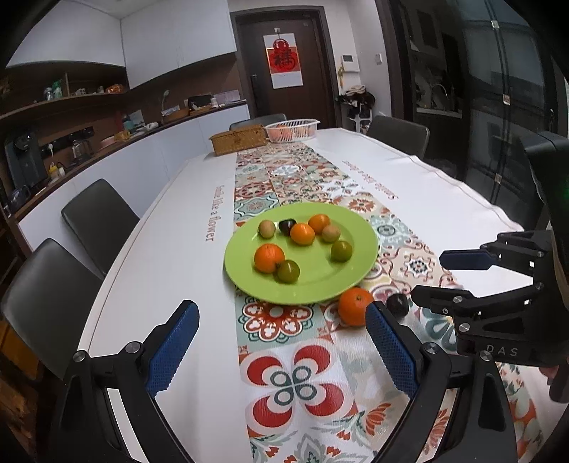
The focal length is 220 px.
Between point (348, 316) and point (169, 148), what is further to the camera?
point (169, 148)

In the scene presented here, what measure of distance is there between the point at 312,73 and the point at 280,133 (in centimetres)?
169.1

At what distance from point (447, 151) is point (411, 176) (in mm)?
2193

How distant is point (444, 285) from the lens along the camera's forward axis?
8.71 inches

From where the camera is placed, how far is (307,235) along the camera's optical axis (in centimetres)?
31.2

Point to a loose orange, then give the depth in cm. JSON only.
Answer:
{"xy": [355, 306], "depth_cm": 20.0}

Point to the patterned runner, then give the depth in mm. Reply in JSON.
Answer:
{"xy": [295, 378], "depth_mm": 179}

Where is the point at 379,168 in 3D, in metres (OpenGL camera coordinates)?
(0.273, 0.205, -0.542)

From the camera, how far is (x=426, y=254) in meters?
0.270

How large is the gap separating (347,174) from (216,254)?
0.385 metres

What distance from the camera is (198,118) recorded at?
5.211ft

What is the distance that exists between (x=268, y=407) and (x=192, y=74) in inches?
93.64

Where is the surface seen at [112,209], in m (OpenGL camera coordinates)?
(-0.823, 0.159, -0.817)

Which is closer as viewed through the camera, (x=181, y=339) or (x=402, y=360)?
(x=402, y=360)

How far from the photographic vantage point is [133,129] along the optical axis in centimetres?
162.0

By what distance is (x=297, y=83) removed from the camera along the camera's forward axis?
1.913m

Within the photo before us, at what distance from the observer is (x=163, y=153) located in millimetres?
1677

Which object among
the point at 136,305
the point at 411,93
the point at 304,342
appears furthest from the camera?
the point at 411,93

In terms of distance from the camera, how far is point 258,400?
165 millimetres
